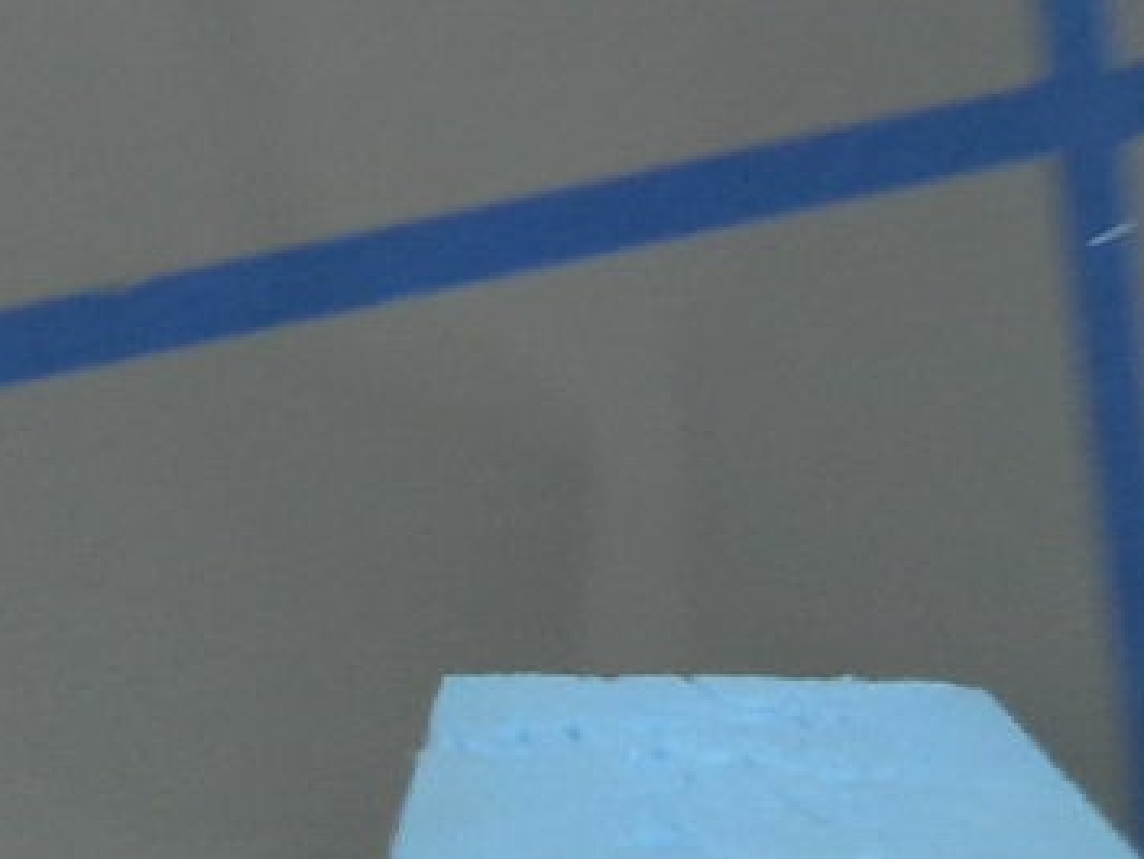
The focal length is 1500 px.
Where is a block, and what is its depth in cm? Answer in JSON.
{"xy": [607, 837], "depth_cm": 10.4}
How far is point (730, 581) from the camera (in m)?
0.203
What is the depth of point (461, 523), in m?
0.199
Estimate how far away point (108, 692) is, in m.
0.196
